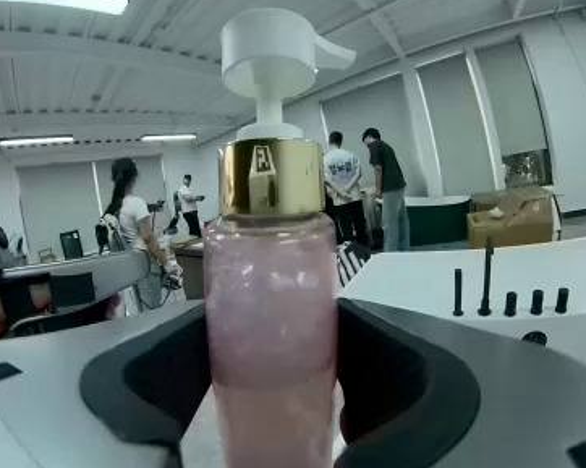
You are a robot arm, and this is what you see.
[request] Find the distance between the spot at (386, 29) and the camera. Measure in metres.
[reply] Roughly 2.059 m.
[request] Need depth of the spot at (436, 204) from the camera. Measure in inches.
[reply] Roughly 109.0 in.
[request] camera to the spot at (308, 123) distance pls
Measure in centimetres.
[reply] Roughly 410.2 cm.
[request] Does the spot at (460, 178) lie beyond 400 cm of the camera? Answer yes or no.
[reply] No.
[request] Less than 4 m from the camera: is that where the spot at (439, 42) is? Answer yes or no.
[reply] Yes.
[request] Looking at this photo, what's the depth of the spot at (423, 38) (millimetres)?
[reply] Roughly 2391 mm.
